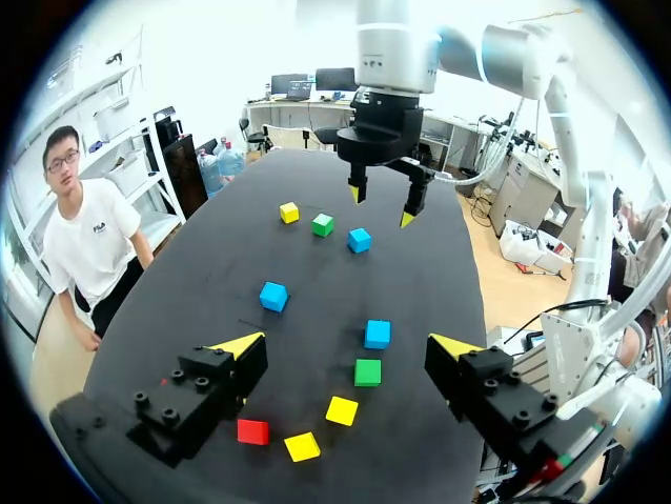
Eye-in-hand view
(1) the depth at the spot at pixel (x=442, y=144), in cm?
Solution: 214.1 cm.
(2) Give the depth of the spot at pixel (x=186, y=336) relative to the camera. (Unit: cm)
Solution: 27.5 cm.
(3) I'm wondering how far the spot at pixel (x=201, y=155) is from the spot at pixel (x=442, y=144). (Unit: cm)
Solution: 257.6 cm.
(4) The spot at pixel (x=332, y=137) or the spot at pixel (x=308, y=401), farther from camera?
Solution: The spot at pixel (x=332, y=137).
